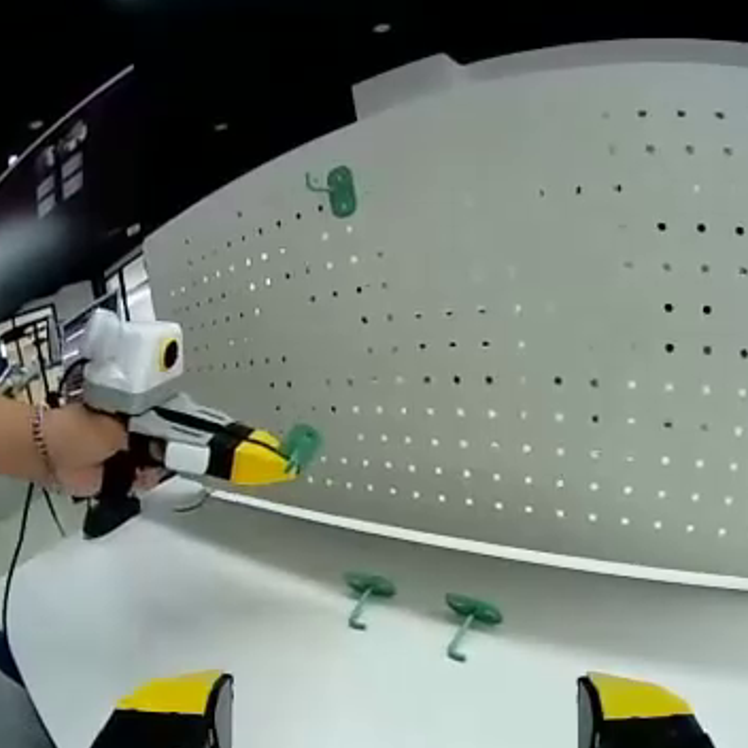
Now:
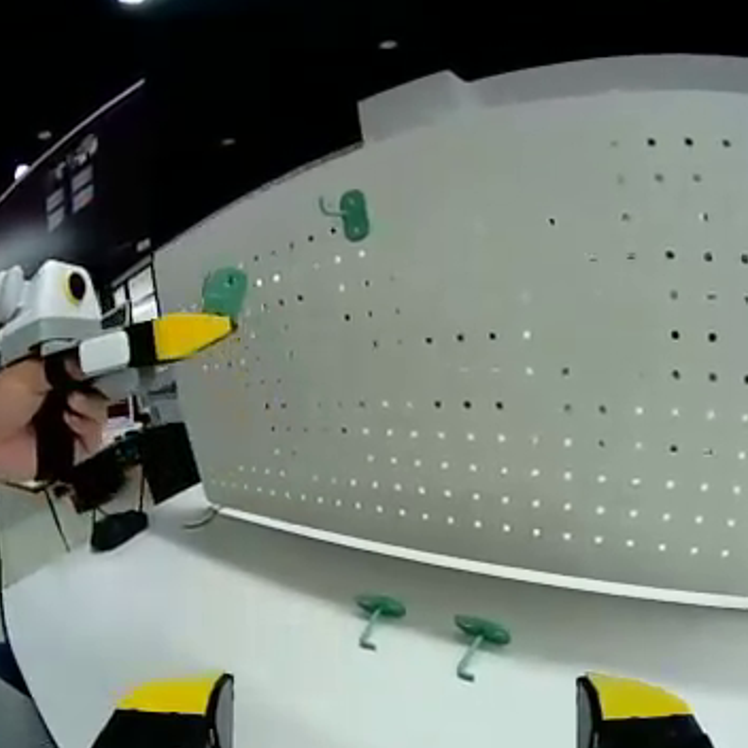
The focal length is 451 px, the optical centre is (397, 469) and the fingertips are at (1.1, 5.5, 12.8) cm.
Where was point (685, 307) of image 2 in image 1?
[678, 279]
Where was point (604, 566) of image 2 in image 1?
[598, 544]
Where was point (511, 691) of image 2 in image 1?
[502, 672]
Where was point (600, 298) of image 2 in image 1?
[591, 270]
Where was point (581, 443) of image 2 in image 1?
[573, 417]
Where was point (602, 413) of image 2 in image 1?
[594, 387]
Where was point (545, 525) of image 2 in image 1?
[537, 502]
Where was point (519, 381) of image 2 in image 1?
[510, 355]
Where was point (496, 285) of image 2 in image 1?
[485, 257]
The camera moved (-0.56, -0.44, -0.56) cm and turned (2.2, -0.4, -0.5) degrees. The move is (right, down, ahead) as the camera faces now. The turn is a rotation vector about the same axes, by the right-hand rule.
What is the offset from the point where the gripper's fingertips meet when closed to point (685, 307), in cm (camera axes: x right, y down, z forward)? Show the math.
Same point in image 1: (678, 279)
Lens distortion: too large to triangulate
Estimated depth ≈ 22.8 cm
Right of the camera ≈ 18.1 cm
Down from the camera ≈ -10.2 cm
Offset = (right, down, depth) - fingertips = (18.1, -10.2, 22.8) - (1.1, 5.5, 12.8) = (17.0, -15.7, 10.0) cm
Between the fingers? no
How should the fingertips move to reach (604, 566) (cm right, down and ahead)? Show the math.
Same point in image 1: (598, 544)
Lens distortion: too large to triangulate
Estimated depth ≈ 32.6 cm
Right of the camera ≈ 16.5 cm
Down from the camera ≈ 7.7 cm
Offset = (right, down, depth) - fingertips = (16.5, 7.7, 32.6) - (1.1, 5.5, 12.8) = (15.4, 2.2, 19.8) cm
Between the fingers? no
